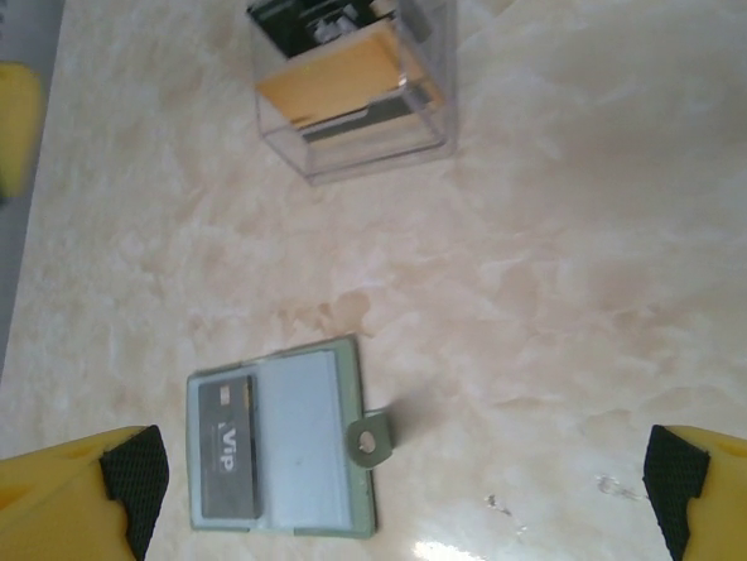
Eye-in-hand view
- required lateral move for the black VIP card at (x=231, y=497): Left
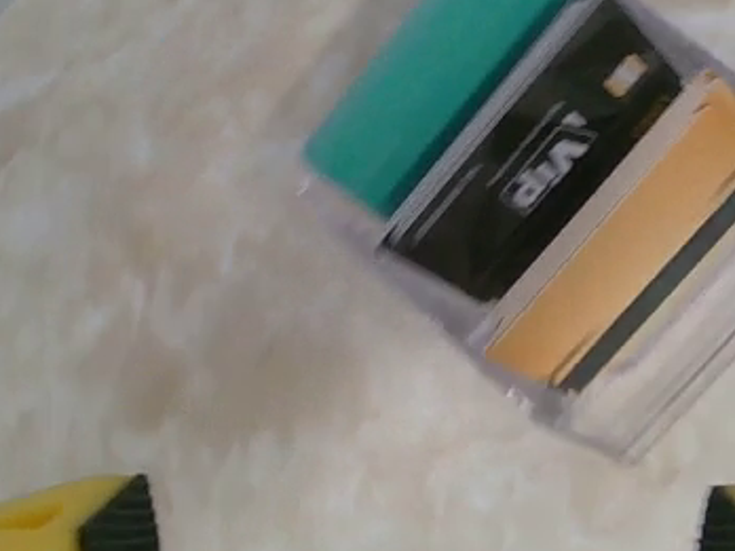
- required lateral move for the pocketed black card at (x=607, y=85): Right
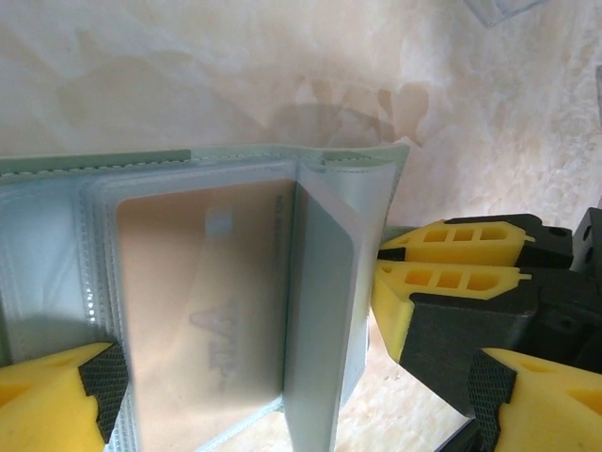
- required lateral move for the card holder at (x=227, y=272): Left
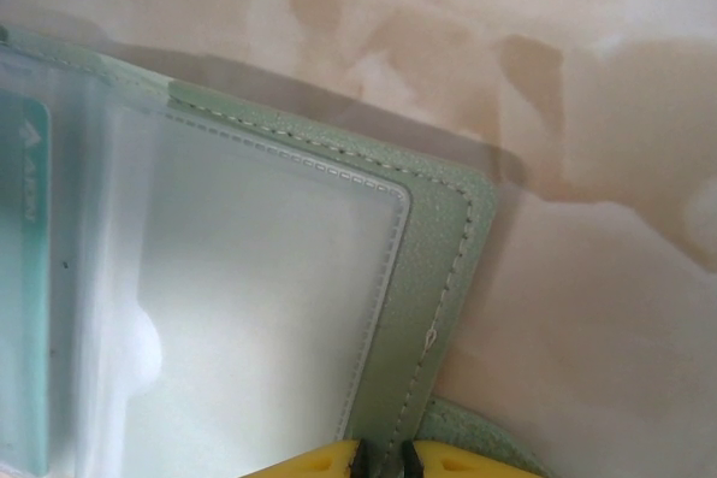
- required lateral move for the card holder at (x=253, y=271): Left
